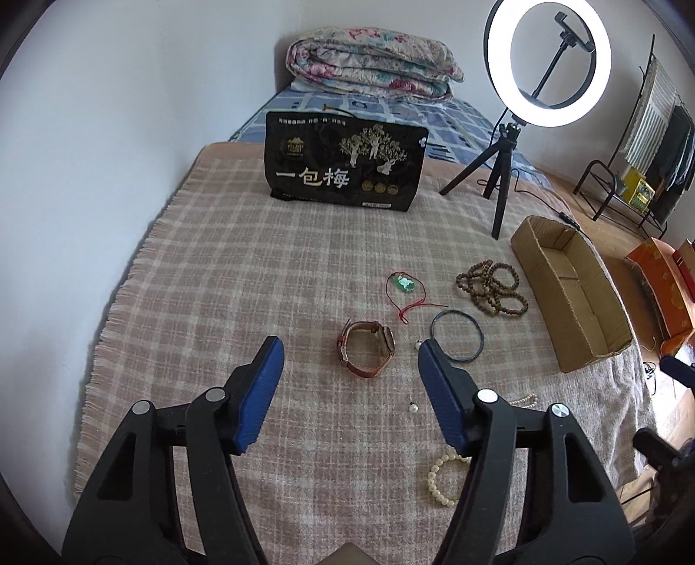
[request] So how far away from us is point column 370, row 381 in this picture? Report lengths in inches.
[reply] About 10.0 inches
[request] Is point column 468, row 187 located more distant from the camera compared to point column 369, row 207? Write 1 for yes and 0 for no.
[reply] 1
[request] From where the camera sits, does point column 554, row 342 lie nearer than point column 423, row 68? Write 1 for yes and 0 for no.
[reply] 1
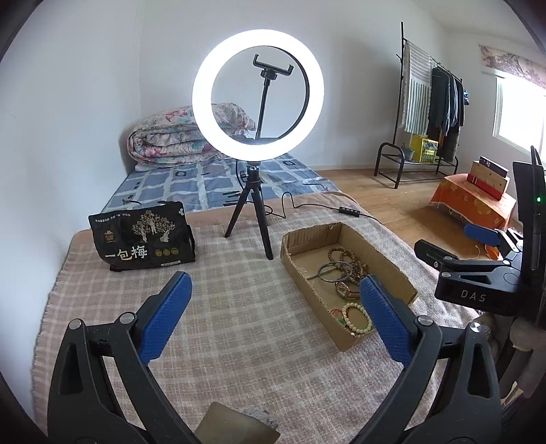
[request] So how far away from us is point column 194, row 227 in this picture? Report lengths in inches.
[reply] About 21.9 inches
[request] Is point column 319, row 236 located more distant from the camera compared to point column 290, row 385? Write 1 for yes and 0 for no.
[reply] 1
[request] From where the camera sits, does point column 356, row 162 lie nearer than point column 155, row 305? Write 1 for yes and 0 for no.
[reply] 0
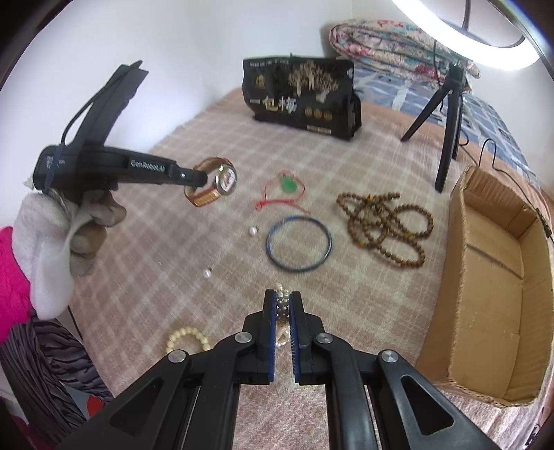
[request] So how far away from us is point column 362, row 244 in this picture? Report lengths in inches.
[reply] About 8.4 inches
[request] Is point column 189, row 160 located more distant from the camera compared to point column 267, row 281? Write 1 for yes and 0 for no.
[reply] 1
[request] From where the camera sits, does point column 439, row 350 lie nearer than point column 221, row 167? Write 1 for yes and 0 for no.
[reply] 1
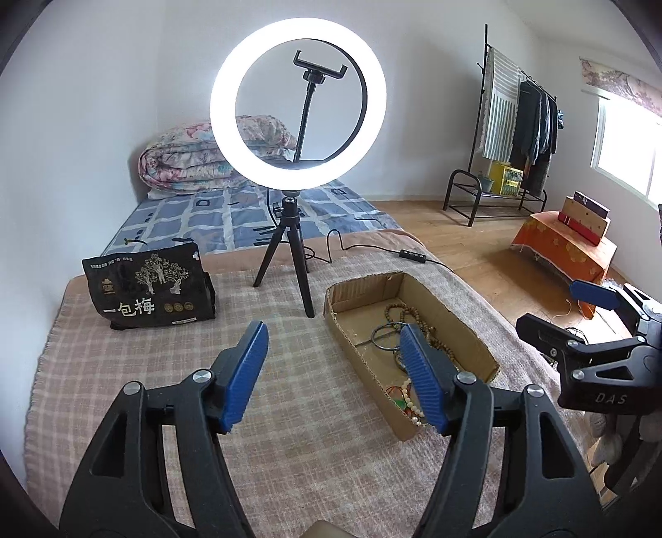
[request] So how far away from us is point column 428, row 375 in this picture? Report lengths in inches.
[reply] About 3.1 inches
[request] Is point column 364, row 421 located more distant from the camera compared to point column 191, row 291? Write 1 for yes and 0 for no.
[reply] 0
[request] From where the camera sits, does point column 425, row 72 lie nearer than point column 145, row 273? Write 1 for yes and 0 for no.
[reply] 0
